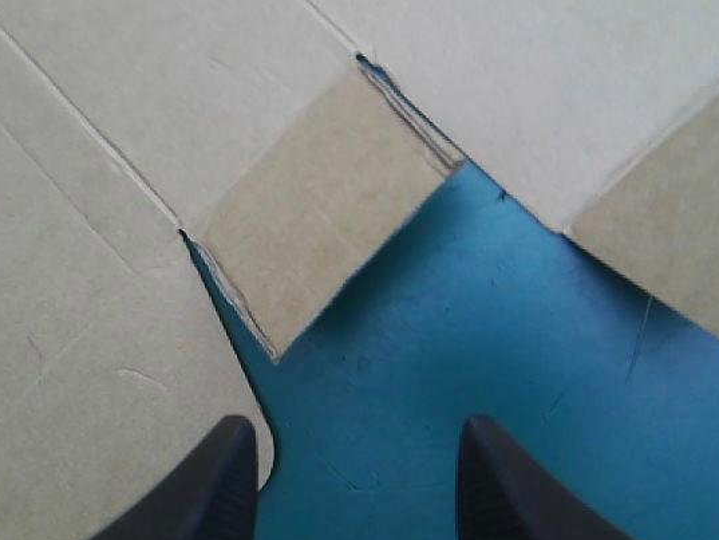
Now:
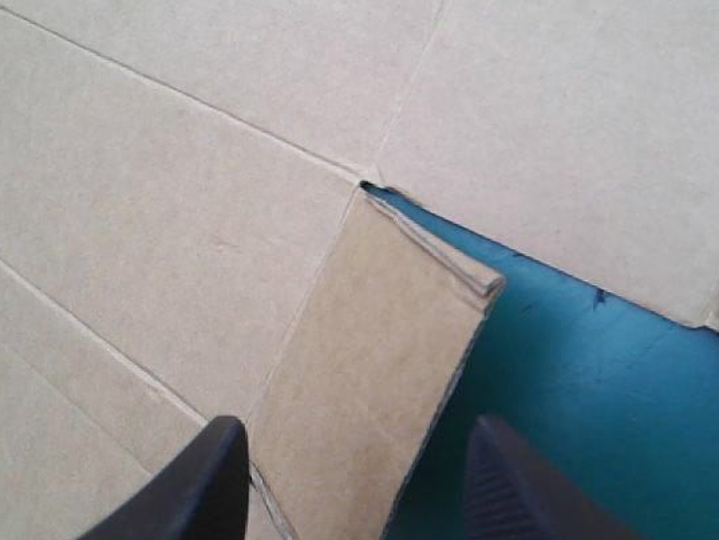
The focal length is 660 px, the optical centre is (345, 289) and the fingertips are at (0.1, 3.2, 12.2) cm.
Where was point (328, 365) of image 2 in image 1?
[297, 186]
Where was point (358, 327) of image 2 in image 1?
[333, 164]
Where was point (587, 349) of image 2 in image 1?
[481, 228]
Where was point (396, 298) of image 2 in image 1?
[374, 151]
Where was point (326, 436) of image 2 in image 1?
[285, 235]
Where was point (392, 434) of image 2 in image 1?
[351, 242]
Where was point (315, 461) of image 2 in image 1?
[272, 251]
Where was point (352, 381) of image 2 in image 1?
[320, 201]
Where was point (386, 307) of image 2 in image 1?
[362, 156]
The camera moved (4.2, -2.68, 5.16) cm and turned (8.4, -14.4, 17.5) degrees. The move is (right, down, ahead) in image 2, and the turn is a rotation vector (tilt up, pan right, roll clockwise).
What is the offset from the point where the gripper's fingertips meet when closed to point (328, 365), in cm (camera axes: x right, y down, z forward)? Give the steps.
Same point in image 1: (297, 186)
Lens distortion: small
Without the rotation = (297, 186) rotated by (-8.4, 14.4, -17.5) degrees = (447, 276)
Shift in x = 447 − 328 = 119 px
Pixels from centre = 447 − 345 = 102 px
Depth = (focal length × move right − pixels from centre × move ahead) ÷ shift = (660 × 4.2 − 102 × 5.16) ÷ 119 = (2772 − 526.32) ÷ 119 = 2245.68 ÷ 119 = 18.9 cm
Right of the camera = (x − centre x) × depth ÷ focal length = (328 − 345) × 18.9 ÷ 660 = -0.5 cm
Down from the camera = (y − centre y) × depth ÷ focal length = (365 − 289) × 18.9 ÷ 660 = 2.2 cm
From the fingertips = (right, down, depth) − fingertips = (-0.5, 2.2, 18.9) − (0.1, 3.2, 12.2) = (-0.6, -1.0, 6.7) cm
Between the fingers? no
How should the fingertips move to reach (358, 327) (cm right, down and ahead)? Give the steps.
Same point in image 1: (333, 164)
Lens distortion: small
Without the rotation = (333, 164) rotated by (-8.4, 14.4, -17.5) degrees = (475, 244)
Shift in x = 475 − 358 = 117 px
Pixels from centre = 475 − 345 = 130 px
Depth = (focal length × move right − pixels from centre × move ahead) ÷ shift = (660 × 4.2 − 130 × 5.16) ÷ 117 = (2772 − 670.8) ÷ 117 = 2101.2 ÷ 117 = 18.0 cm
Right of the camera = (x − centre x) × depth ÷ focal length = (358 − 345) × 18.0 ÷ 660 = 0.4 cm
Down from the camera = (y − centre y) × depth ÷ focal length = (327 − 289) × 18.0 ÷ 660 = 1.0 cm
From the fingertips = (right, down, depth) − fingertips = (0.4, 1.0, 18.0) − (0.1, 3.2, 12.2) = (0.3, -2.2, 5.8) cm
Between the fingers? no
